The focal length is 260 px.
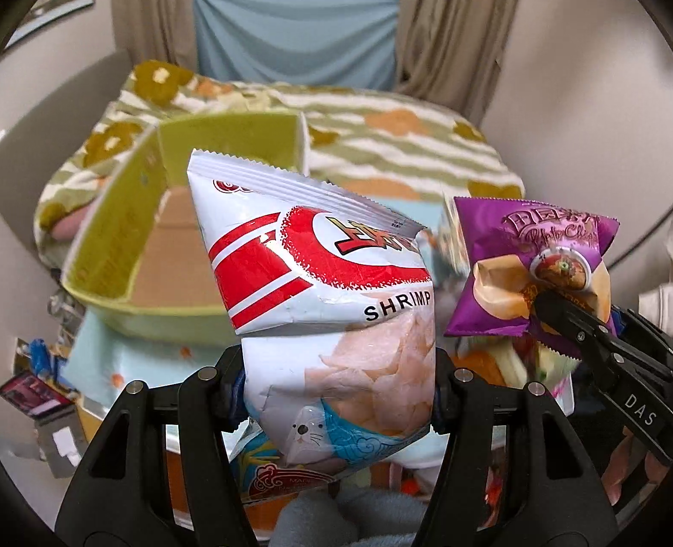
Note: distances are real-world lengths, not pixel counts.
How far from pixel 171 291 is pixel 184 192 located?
0.19m

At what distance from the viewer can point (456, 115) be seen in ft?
3.67

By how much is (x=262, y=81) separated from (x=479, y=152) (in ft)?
4.13

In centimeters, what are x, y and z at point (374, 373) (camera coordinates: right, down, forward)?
(1.1, 2.9, 7.2)

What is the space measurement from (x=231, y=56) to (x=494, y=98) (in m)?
1.50

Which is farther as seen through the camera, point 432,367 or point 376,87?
point 376,87

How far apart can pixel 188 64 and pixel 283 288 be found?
1.58 m

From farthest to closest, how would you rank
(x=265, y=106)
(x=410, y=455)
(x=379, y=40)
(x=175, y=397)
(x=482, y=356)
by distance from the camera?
(x=379, y=40), (x=265, y=106), (x=482, y=356), (x=410, y=455), (x=175, y=397)

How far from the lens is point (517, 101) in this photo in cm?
83.6

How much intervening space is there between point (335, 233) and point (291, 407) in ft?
0.18

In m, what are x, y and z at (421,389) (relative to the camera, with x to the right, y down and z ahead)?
(0.027, 0.037, 0.075)

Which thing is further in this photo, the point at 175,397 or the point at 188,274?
the point at 188,274

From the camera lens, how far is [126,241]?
270 millimetres

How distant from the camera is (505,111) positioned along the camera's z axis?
93.8 cm

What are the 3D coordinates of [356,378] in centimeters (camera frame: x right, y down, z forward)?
(0.6, 3.0, 7.0)

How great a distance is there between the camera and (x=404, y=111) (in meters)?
0.94

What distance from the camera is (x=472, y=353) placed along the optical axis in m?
0.26

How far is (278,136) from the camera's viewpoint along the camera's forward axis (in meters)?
0.36

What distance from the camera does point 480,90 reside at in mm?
1016

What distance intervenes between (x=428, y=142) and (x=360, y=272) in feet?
3.26

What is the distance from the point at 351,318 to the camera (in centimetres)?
7.3

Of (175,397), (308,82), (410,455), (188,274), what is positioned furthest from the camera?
(308,82)

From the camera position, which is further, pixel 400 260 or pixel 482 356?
pixel 482 356
